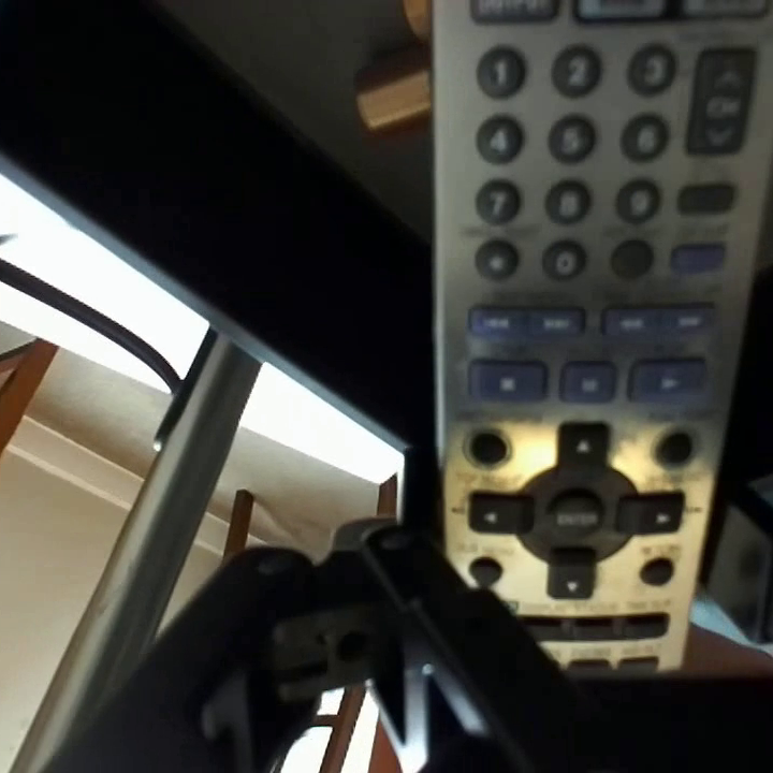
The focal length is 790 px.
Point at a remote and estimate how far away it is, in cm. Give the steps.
Pixel: (584, 354)
Edges: (435, 336), (742, 336)
Apparent span = 742 − 435 = 307 px
True span ≈ 4.9 cm
Depth = focal length × true span ÷ apparent span = 790 × 4.9 ÷ 307 = 12.6 cm
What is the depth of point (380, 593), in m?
0.115
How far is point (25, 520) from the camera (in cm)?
178.6
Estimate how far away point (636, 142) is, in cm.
11.2
